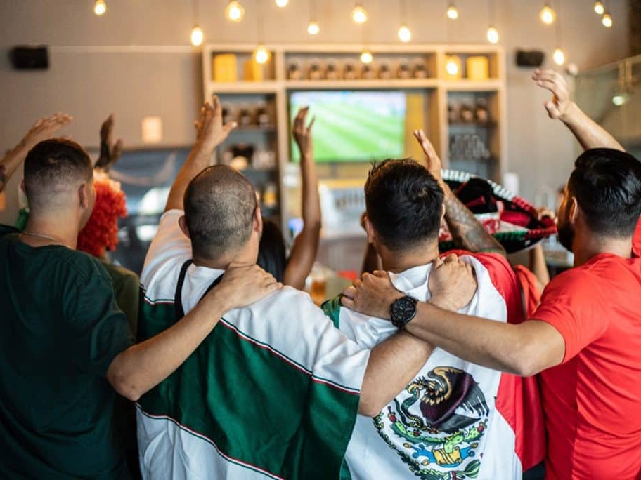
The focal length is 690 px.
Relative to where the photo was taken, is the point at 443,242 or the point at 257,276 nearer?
the point at 257,276

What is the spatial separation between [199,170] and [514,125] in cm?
611

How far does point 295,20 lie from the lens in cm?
686

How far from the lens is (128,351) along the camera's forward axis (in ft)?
5.05

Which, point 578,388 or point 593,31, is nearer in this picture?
point 578,388

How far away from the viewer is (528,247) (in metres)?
2.35

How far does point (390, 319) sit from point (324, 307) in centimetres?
21

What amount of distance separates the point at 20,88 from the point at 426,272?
19.0 feet

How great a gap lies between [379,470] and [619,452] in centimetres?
59

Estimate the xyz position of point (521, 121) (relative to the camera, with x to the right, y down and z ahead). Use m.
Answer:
(2.22, -1.31, 7.63)

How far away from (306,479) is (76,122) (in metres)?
5.67

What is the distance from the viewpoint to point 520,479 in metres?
1.72

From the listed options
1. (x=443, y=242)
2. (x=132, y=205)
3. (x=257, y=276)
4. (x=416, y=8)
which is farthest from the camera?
(x=416, y=8)

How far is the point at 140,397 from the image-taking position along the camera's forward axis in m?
1.73

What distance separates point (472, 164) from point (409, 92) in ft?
3.38

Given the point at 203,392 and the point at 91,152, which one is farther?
the point at 91,152

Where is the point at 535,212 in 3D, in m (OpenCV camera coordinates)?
(0.73, -0.09, 2.36)

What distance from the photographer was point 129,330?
1650 millimetres

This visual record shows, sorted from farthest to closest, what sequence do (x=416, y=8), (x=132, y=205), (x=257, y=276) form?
(x=416, y=8), (x=132, y=205), (x=257, y=276)

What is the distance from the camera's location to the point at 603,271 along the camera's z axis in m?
1.59

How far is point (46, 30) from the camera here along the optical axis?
20.9 ft

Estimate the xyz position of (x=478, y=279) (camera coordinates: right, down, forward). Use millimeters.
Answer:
(369, 92, 1611)

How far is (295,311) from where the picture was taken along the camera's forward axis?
1.53m
